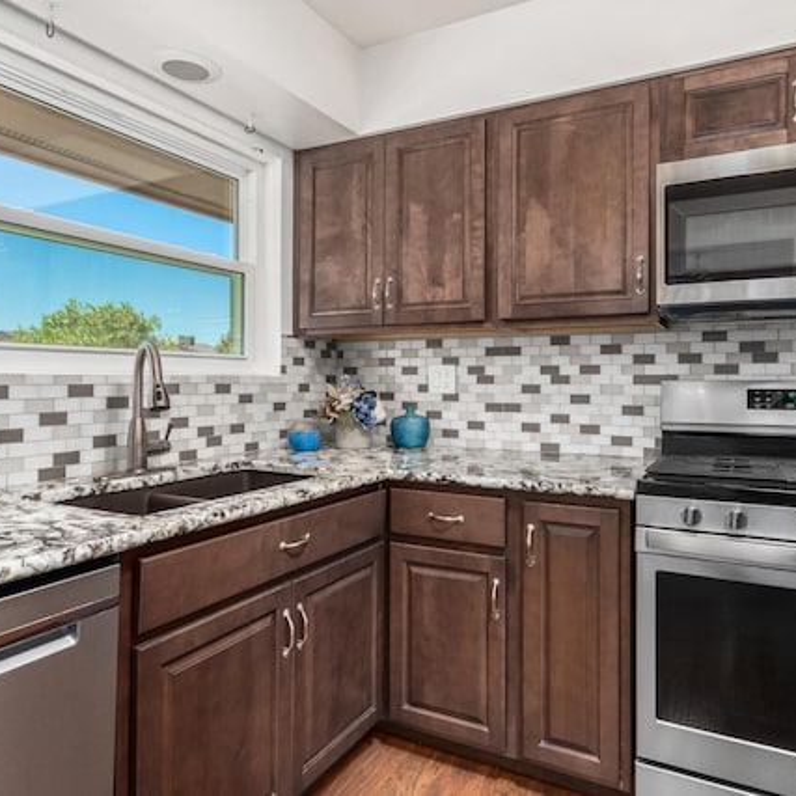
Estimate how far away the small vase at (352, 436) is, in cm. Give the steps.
Edges: (333, 434), (371, 434)
Real size ≈ 15.8 cm
Size in pixels = 371 - 333 = 38 px
Focal length ≈ 620 px
Distance from the camera = focal length * real size / size in pixels = 620 * 15.8 / 38 = 257.8 cm
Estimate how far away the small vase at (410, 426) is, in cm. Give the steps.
Edges: (409, 403), (409, 449)
Real size ≈ 19.1 cm
Size in pixels = 449 - 403 = 46 px
Distance from the camera = focal length * real size / size in pixels = 620 * 19.1 / 46 = 257.4 cm
